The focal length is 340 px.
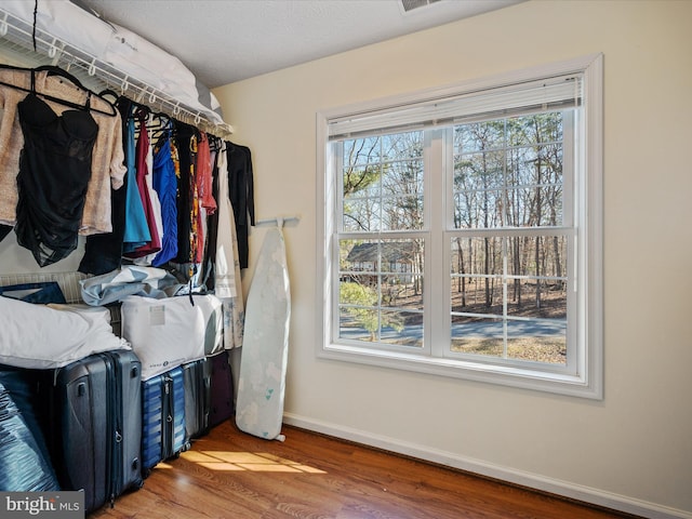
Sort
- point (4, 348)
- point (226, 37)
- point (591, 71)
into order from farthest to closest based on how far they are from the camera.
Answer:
point (226, 37) > point (591, 71) > point (4, 348)

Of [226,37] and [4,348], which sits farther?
[226,37]

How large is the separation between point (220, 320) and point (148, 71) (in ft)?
5.29

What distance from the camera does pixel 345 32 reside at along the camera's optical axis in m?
2.07

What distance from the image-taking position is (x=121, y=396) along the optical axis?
1672mm

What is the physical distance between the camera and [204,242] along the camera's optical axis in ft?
7.60

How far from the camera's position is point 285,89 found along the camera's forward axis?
2477mm

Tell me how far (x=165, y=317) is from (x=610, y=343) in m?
2.39

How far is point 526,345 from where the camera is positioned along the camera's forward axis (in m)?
1.94

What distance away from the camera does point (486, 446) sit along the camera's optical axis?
1.90 m

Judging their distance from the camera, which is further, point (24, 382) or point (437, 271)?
point (437, 271)

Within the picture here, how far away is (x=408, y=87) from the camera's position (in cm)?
210

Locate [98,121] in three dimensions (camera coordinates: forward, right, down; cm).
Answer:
(170, -124, -69)

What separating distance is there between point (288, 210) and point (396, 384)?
4.61ft

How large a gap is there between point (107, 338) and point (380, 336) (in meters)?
1.56

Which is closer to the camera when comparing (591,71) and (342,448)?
(591,71)

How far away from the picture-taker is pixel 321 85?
92.6 inches

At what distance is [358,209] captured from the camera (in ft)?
7.86

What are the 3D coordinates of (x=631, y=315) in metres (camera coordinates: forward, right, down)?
(1.63, 1.38, 0.27)

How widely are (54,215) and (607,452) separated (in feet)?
9.23

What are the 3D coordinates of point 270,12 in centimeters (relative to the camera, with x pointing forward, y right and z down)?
(189, -42, -138)

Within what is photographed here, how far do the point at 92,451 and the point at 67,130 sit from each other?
146cm

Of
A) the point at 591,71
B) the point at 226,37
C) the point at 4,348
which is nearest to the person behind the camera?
the point at 4,348
